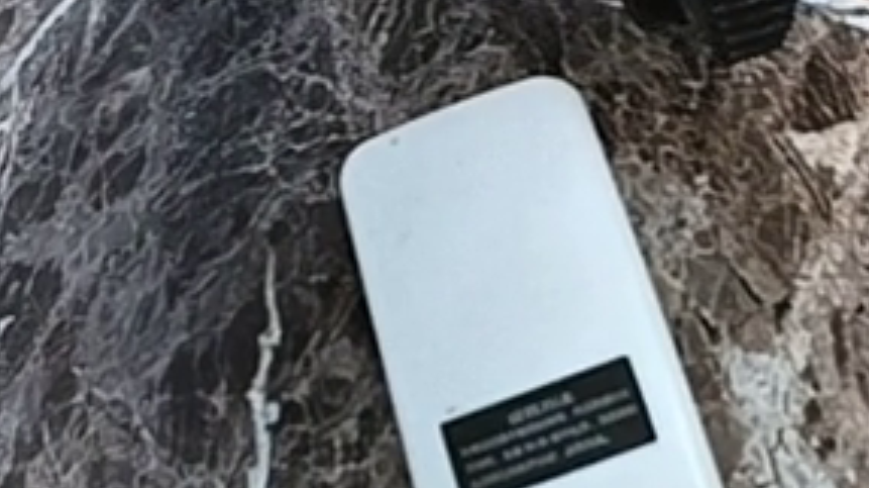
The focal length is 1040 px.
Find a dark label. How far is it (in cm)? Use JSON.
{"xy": [585, 416], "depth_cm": 18.4}
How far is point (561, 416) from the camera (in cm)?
18.5
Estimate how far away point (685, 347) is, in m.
0.201
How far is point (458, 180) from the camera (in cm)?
20.5
